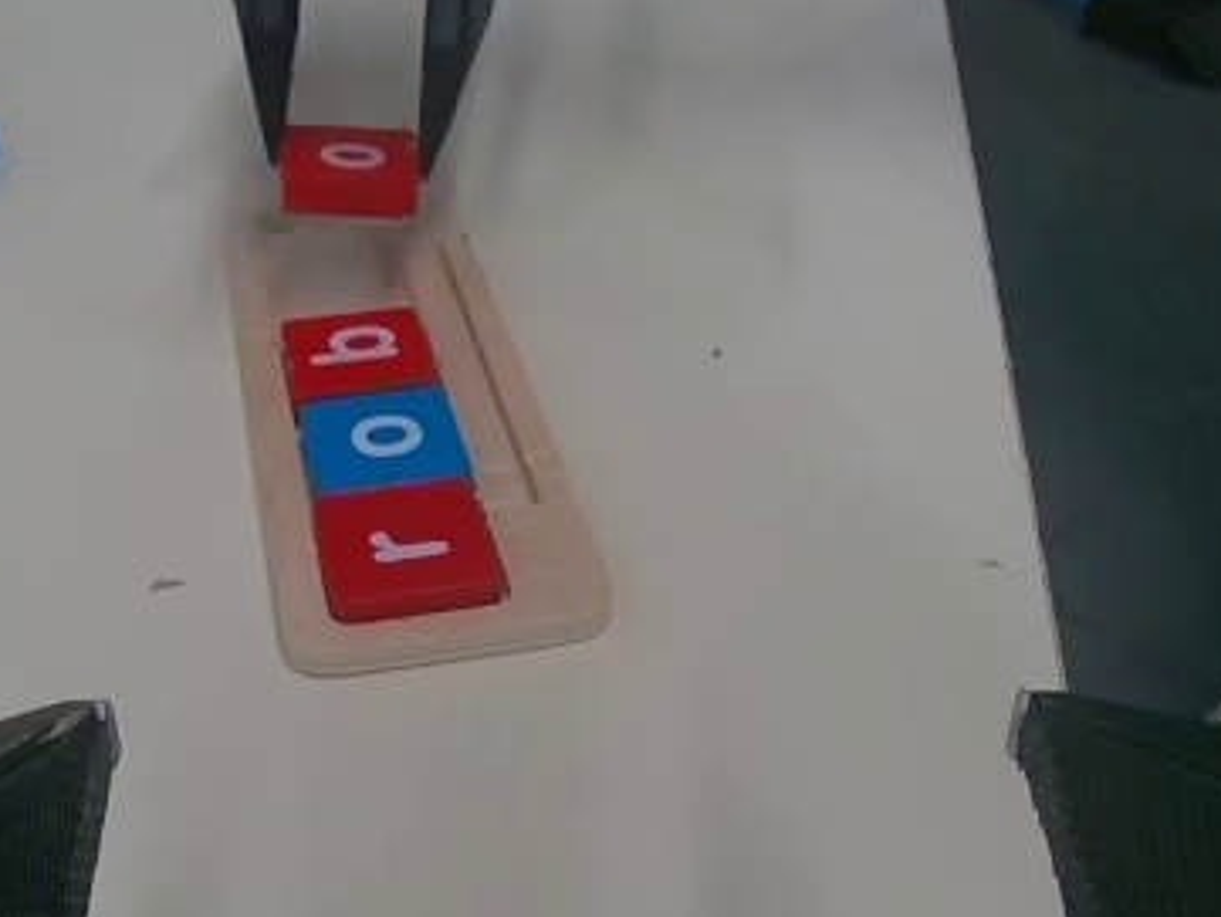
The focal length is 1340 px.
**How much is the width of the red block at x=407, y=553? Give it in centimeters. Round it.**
3

